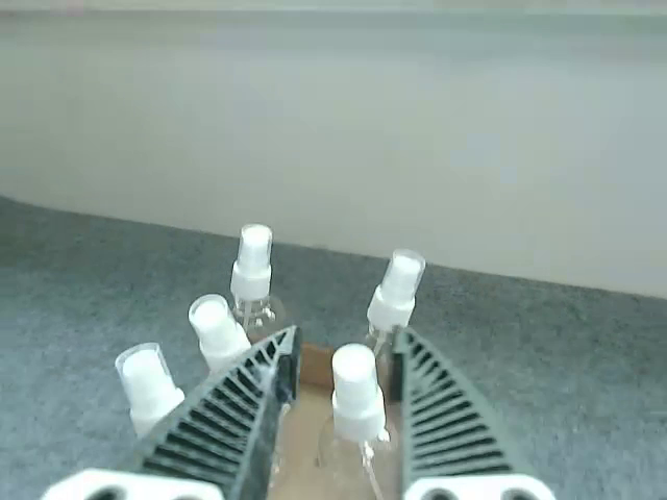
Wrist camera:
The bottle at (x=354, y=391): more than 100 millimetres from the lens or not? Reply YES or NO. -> YES.
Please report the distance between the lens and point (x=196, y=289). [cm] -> 45.4 centimetres, roughly.
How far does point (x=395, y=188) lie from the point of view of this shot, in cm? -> Looks like 43.9 centimetres.
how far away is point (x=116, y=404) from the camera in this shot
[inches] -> Close to 13.6 inches.
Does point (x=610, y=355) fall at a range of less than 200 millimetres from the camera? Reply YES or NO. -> NO.
